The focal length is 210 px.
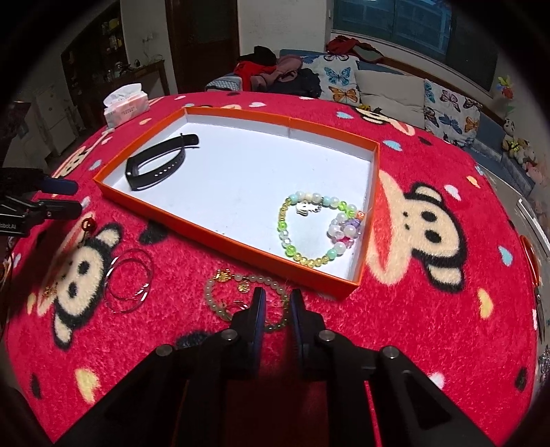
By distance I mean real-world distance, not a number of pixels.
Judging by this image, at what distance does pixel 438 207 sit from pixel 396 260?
0.107 metres

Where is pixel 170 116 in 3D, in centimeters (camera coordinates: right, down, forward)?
(-16.5, -19.0, 26.2)

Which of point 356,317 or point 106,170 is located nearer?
point 356,317

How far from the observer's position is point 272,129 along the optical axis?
26.2cm

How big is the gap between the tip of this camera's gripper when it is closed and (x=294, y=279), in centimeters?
1.9

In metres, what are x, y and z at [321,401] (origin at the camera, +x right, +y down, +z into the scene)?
(0.028, 0.101, 0.099)

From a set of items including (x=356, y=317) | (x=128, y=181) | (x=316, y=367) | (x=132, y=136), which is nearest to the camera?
(x=316, y=367)

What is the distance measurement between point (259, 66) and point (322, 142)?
1.382m

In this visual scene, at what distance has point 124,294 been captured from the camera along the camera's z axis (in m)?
0.137

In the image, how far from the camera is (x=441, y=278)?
5.64 inches

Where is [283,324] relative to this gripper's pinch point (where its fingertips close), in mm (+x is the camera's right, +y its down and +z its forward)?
(4, 21, 3)

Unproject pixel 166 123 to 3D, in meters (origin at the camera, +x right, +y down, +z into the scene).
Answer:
(-0.169, -0.177, 0.262)

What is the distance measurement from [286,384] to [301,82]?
156.6 centimetres

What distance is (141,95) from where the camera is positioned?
14.20 inches

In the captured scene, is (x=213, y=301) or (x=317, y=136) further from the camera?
(x=317, y=136)

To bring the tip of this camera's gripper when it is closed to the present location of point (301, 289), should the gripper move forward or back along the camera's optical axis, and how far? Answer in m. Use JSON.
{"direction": "forward", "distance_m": 0.019}

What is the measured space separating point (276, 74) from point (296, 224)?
1501mm

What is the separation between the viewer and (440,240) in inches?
6.52

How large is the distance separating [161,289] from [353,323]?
0.144 meters

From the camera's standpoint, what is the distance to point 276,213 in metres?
0.186

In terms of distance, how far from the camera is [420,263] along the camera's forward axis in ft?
0.511

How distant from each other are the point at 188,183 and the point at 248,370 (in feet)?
0.651

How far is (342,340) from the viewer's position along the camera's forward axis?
0.079m

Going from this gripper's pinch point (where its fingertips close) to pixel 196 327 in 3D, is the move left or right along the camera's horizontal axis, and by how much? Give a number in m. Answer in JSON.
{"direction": "left", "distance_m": 0.055}

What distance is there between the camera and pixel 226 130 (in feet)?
0.908

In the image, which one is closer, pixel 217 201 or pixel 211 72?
pixel 217 201

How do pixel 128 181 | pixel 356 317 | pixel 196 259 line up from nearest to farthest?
pixel 356 317 → pixel 196 259 → pixel 128 181
